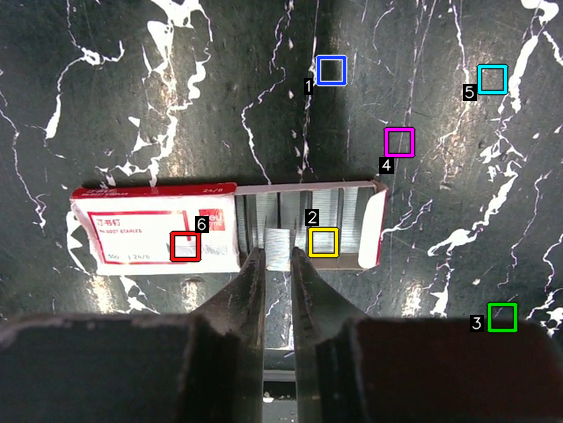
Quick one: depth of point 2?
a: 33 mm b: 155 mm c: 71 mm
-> b: 155 mm
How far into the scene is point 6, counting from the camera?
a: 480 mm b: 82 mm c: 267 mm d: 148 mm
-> d: 148 mm
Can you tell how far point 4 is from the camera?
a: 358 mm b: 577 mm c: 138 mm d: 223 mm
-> c: 138 mm
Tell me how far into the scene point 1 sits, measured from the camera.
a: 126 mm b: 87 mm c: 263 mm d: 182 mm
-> a: 126 mm
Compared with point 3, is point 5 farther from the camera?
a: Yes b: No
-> b: No
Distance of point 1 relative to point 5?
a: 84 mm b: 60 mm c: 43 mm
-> b: 60 mm
